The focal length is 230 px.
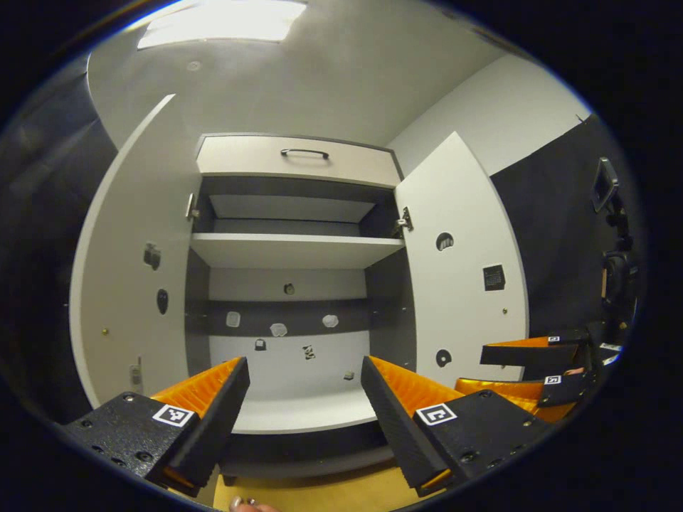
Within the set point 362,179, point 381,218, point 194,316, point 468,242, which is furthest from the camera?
point 381,218

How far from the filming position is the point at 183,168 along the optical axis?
0.962ft

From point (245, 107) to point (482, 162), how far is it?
1.737 meters

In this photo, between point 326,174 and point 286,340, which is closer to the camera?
point 326,174

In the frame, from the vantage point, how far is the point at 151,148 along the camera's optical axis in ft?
0.562

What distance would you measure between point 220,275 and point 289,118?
5.334ft

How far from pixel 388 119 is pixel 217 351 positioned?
7.106 ft

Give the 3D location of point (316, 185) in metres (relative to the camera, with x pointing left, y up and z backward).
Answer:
(0.055, 0.187, -0.503)

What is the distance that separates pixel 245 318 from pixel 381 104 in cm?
193.1

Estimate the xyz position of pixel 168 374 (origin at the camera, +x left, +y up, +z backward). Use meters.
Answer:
(0.231, -0.191, -0.206)

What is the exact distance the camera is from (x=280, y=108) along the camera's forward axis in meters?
1.385

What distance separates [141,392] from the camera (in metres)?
0.124

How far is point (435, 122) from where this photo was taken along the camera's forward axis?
4.770 feet

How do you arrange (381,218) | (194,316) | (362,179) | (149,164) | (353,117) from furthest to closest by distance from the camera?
(353,117) > (381,218) > (362,179) > (194,316) > (149,164)

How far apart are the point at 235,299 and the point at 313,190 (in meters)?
0.430

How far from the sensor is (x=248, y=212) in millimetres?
635

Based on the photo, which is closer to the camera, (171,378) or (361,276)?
(171,378)

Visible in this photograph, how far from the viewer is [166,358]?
0.216 meters

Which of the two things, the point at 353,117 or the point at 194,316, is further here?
the point at 353,117

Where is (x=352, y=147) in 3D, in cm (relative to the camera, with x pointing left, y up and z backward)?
(-4.0, 33.1, -55.2)

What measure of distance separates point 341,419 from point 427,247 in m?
0.466

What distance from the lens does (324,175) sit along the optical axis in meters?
0.482

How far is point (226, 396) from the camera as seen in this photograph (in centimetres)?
8.2
